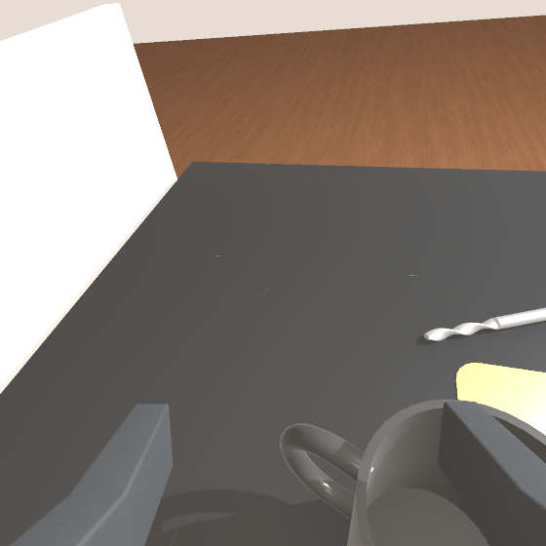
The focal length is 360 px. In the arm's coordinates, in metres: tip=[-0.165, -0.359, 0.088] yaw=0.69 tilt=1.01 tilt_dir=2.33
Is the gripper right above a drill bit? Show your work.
Drill bit: at (488, 324)
Where the gripper would land if it went straight down: (318, 534)
Gap right in the picture ≈ 0.128 m
Gap up in the picture ≈ 0.112 m
Picture right, in the arm's axes = (cos(yaw), sin(yaw)) = (cos(0.69), sin(0.69)) = (0.771, 0.637)
Picture up, in the arm's axes = (-sin(yaw), cos(yaw)) = (-0.637, 0.771)
Move = gap right × picture right + gap up × picture up = 0.128 × (0.771, 0.637) + 0.112 × (-0.637, 0.771) = (0.027, 0.168) m
New position = tip + move = (-0.165, -0.359) + (0.027, 0.168) = (-0.138, -0.191) m
Distance to move = √(0.027² + 0.168²) = 0.170 m
Lined up (within 0.02 m)? 0.170 ≥ 0.02, so no
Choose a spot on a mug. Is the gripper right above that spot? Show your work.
Mug: at (399, 479)
Where the gripper would land if it went straight down: (318, 534)
Gap right in the picture ≈ 0.041 m
Gap up in the picture ≈ 0.017 m
Picture right, in the arm's axes = (cos(yaw), sin(yaw)) = (cos(0.69), sin(0.69)) = (0.771, 0.637)
Picture up, in the arm's axes = (-sin(yaw), cos(yaw)) = (-0.637, 0.771)
Move = gap right × picture right + gap up × picture up = 0.041 × (0.771, 0.637) + 0.017 × (-0.637, 0.771) = (0.021, 0.039) m
New position = tip + move = (-0.165, -0.359) + (0.021, 0.039) = (-0.144, -0.320) m
Distance to move = √(0.021² + 0.039²) = 0.044 m
Lined up (within 0.02 m)? 0.044 ≥ 0.02, so no
